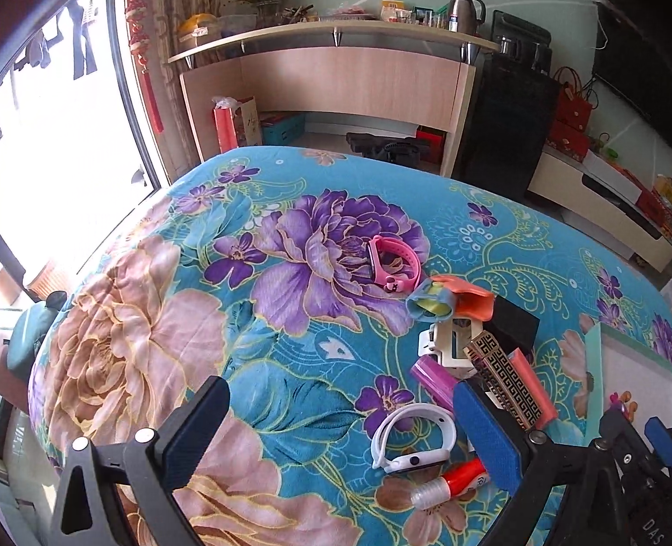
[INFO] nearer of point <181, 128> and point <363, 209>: Point <363, 209>.
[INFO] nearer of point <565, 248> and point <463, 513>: Point <463, 513>.
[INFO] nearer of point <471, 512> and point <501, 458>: Point <501, 458>.
